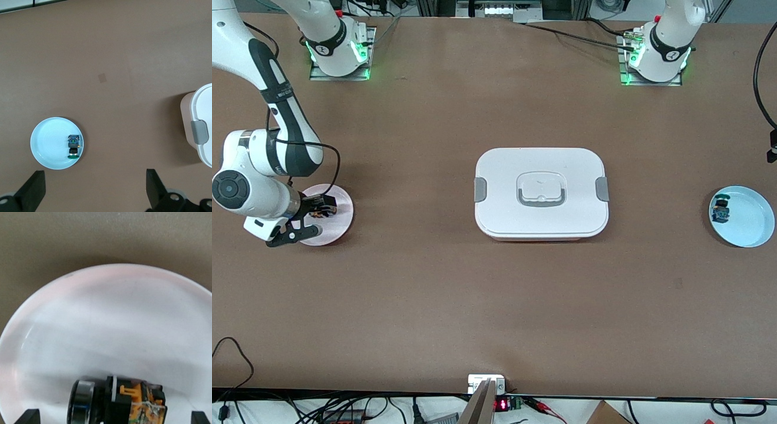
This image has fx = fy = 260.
Query: Can you tell me how I should move the hand, sideways, vertically and forward or back, to get to the switch seen at (118,409)? Tell me briefly.
Result: Shift 0.0 centimetres right, 0.1 centimetres up and 0.8 centimetres forward.
